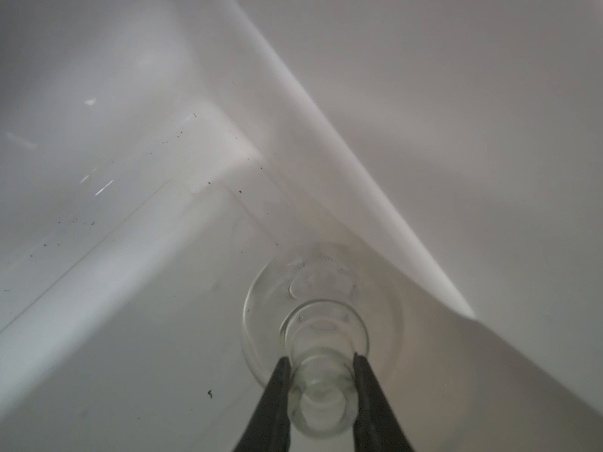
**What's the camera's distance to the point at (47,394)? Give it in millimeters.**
179 mm

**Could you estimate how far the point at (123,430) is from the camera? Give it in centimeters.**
18.5 cm

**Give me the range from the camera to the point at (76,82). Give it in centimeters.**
17.1 cm

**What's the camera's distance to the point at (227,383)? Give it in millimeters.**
189 mm

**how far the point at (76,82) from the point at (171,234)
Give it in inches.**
4.1 in

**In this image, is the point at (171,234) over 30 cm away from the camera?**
no

